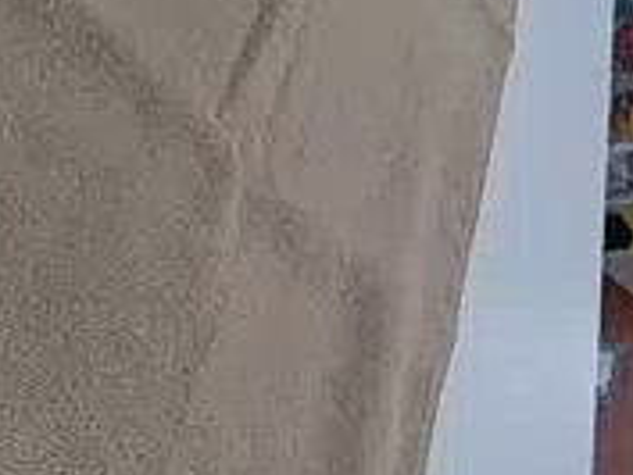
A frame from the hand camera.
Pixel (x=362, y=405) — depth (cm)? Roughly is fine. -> 35 cm
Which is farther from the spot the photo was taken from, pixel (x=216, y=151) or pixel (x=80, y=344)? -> pixel (x=216, y=151)
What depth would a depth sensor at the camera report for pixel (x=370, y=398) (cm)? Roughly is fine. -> 35 cm
